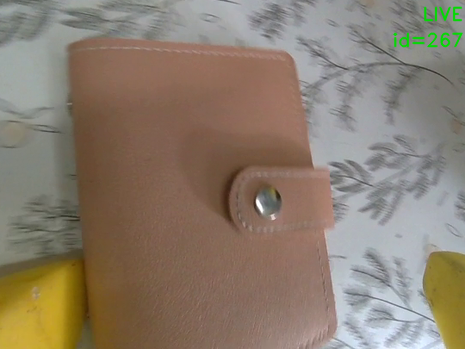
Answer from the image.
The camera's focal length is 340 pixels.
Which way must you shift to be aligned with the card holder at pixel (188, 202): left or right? left
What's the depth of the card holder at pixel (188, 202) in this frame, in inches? 3.8
